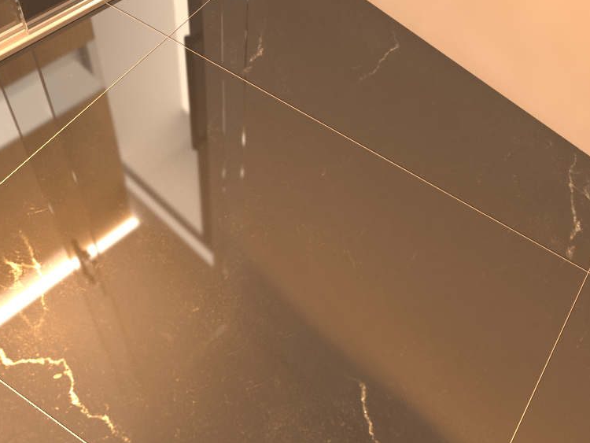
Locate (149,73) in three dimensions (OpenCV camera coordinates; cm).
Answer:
(-41, -41, 196)

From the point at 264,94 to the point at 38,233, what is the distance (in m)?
0.71

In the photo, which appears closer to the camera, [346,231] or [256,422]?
[256,422]

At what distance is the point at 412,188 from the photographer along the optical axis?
1.83m

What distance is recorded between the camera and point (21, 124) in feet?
6.02

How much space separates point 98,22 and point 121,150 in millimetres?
478

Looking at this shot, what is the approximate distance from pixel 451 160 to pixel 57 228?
3.38ft

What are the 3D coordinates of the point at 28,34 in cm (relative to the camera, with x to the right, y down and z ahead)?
(-75, -53, 198)

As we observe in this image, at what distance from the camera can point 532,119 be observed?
6.54 feet

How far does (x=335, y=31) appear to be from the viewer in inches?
83.4

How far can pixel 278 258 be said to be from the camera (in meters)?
1.69

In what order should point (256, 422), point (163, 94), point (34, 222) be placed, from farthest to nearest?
1. point (163, 94)
2. point (34, 222)
3. point (256, 422)

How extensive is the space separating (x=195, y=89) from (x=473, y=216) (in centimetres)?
83

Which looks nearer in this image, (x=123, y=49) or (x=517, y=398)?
(x=517, y=398)

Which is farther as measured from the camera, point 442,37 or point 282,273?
point 442,37

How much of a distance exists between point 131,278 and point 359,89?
85cm

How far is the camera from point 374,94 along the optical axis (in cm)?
199

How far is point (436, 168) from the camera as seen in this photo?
1873 mm

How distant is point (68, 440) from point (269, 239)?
0.63 m

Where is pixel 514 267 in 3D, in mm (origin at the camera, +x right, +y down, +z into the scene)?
(548, 114, 1731)

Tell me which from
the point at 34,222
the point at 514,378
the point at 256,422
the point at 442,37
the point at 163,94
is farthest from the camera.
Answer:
the point at 442,37

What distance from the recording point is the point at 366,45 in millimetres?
2098

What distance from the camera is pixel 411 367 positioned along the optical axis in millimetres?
1572
